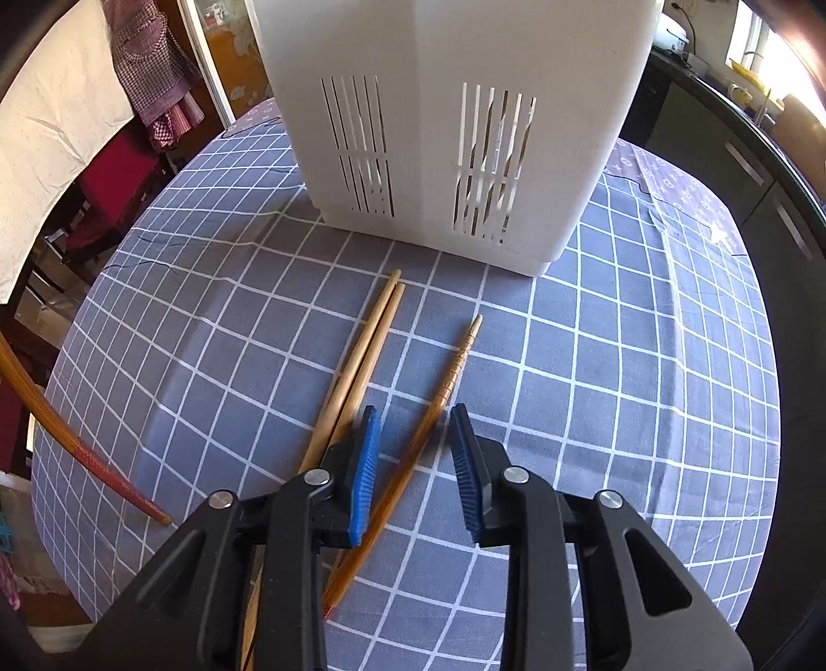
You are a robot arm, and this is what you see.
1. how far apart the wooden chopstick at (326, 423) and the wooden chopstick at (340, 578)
Roughly 6.8cm
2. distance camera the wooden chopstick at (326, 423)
Roughly 12.6cm
